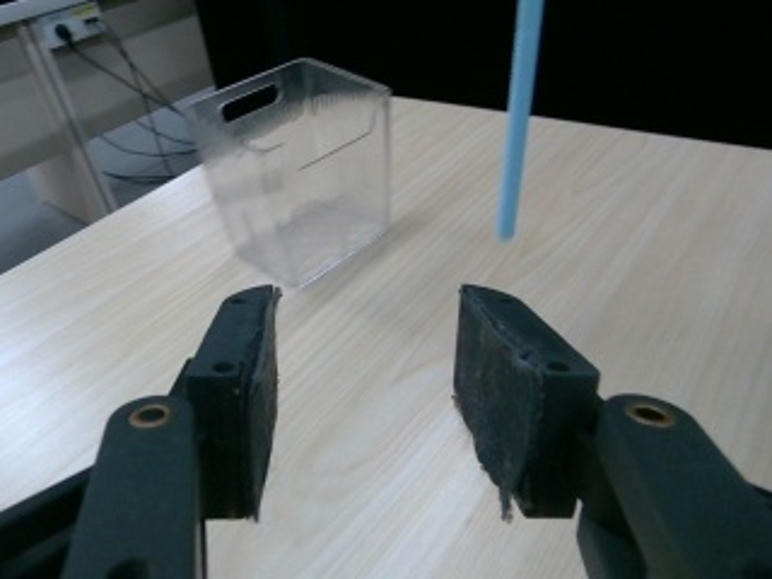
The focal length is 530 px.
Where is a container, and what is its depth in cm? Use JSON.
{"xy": [293, 126], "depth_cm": 39.7}
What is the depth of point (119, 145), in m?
2.059
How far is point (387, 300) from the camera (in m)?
0.339
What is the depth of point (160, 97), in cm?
156.5
